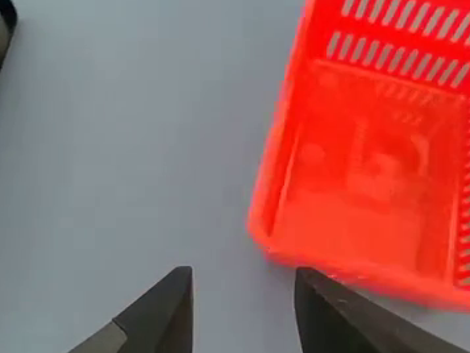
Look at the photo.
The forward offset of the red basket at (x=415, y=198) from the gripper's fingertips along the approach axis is 10.6 centimetres.
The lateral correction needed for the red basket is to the right.
